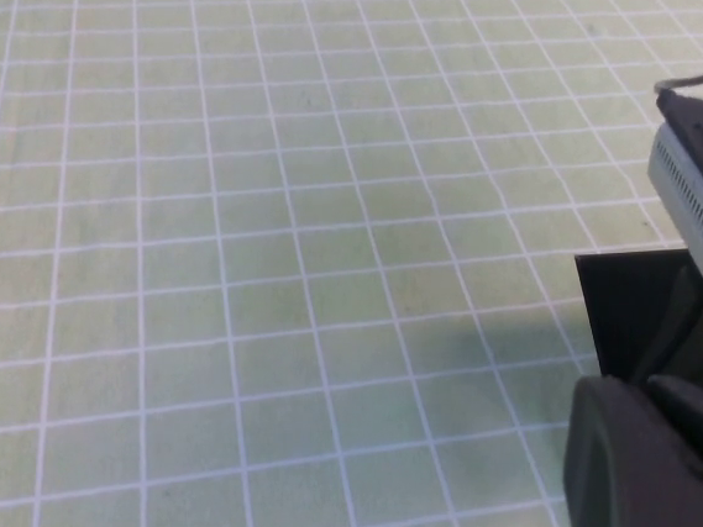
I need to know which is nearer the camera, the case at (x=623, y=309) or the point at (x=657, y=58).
The case at (x=623, y=309)

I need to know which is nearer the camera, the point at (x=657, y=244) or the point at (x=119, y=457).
The point at (x=119, y=457)

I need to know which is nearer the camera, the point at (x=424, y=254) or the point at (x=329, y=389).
The point at (x=329, y=389)

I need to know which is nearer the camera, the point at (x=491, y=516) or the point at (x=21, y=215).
The point at (x=491, y=516)

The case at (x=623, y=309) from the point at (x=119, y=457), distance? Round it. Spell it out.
Twenty-six centimetres

